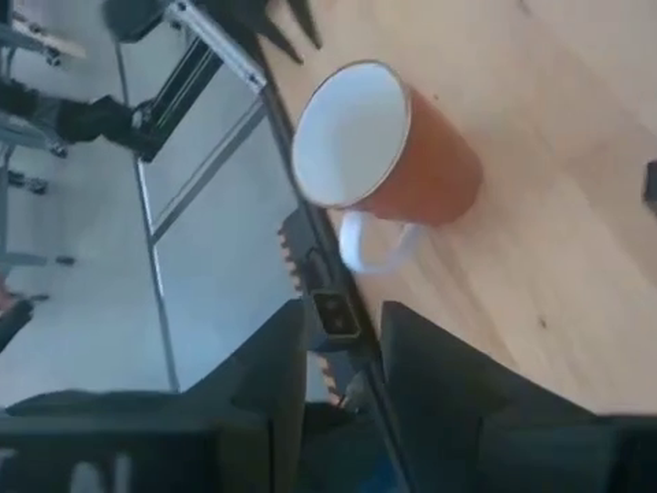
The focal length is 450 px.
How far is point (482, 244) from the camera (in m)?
0.330
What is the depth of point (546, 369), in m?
0.288
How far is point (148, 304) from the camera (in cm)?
263.4
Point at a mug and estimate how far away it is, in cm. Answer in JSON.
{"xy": [383, 159], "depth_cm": 25.7}
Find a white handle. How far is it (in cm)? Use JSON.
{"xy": [353, 219], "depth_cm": 28.6}
